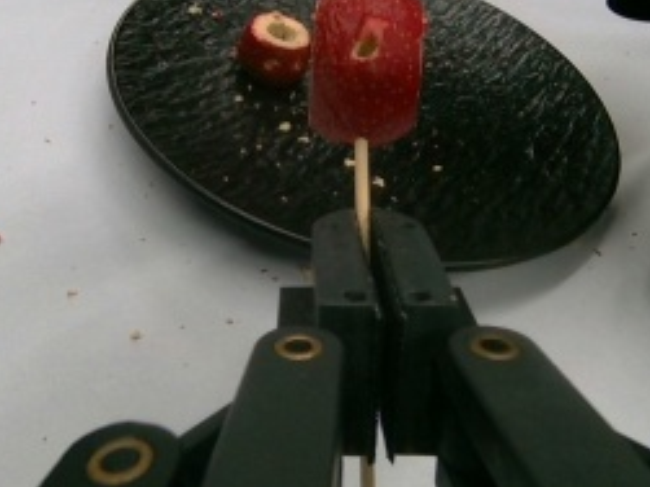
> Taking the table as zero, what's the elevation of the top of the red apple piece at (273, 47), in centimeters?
3.0
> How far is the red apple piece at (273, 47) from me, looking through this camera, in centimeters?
22.0
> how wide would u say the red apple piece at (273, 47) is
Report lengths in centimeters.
2.8
